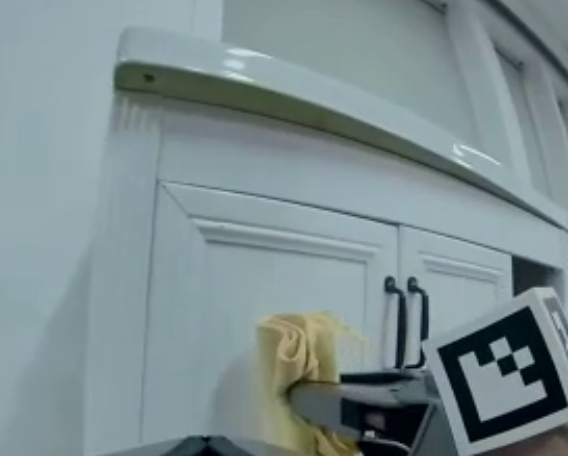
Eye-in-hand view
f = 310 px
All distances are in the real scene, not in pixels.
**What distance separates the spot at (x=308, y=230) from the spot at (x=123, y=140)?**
About 20.2 centimetres.

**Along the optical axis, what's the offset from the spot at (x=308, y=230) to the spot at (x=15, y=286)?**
20.3 centimetres.

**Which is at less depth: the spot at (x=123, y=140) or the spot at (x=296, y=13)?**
It looks like the spot at (x=123, y=140) is nearer.

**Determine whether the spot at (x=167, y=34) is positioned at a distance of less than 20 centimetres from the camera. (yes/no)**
no

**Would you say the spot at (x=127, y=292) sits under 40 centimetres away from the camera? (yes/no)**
yes

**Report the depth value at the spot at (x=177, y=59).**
Its depth is about 26.5 centimetres.

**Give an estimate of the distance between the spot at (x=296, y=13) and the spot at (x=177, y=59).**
Close to 135.3 centimetres.

